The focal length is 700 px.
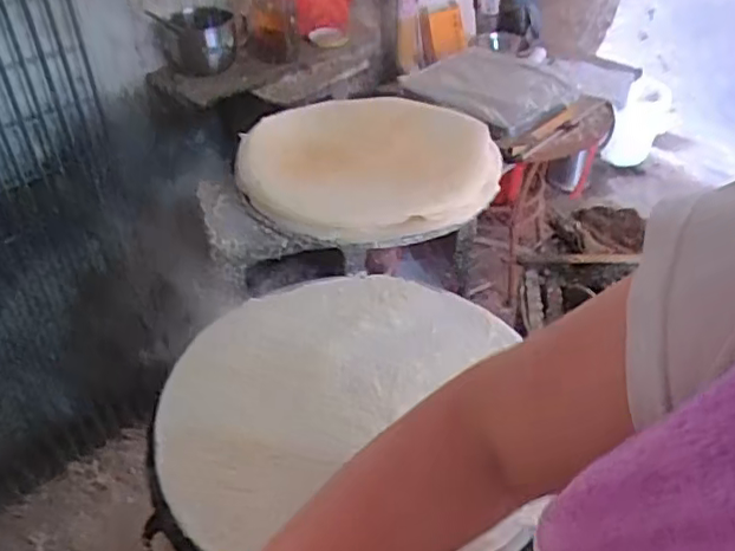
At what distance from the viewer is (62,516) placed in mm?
1608

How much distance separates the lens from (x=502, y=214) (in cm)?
211.8

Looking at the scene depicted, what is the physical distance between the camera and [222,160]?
186.4 centimetres

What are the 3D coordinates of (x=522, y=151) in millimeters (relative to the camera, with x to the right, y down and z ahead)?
(375, -298, 1688)

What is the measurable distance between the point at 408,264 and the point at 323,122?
28.8 centimetres

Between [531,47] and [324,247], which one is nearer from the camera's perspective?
[324,247]

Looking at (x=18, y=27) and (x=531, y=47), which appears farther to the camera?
(x=531, y=47)

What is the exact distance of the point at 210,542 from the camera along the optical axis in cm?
56.6

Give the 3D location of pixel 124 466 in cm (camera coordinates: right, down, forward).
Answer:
(-60.6, 47.6, 174.4)

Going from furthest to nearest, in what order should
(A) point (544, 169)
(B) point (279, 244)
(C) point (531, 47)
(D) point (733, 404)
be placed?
(C) point (531, 47)
(A) point (544, 169)
(B) point (279, 244)
(D) point (733, 404)

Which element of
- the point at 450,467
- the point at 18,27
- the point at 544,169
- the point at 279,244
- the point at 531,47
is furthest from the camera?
the point at 531,47

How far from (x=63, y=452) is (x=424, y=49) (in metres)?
1.545

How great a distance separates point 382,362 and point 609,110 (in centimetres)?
172.5

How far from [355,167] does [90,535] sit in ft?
3.421

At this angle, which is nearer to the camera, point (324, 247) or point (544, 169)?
point (324, 247)

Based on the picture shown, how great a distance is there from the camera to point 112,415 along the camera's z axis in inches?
72.61

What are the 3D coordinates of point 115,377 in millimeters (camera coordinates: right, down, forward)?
(-664, 269, 1839)

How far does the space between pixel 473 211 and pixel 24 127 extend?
3.345 ft

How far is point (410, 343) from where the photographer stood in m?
0.736

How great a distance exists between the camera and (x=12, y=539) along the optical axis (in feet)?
5.240

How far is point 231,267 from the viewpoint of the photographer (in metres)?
1.007

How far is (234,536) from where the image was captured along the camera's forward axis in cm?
56.9

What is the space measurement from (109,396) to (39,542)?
39.1 cm
